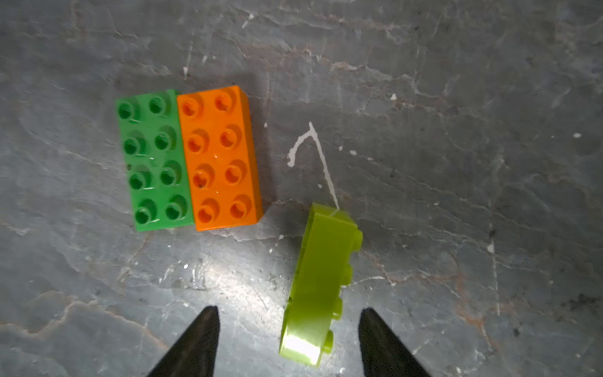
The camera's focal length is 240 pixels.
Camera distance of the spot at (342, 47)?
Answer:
12cm
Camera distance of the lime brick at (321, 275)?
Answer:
11cm
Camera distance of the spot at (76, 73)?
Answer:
13cm
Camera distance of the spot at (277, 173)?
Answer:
13cm
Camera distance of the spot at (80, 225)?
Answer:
14cm
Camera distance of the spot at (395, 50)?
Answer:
12cm
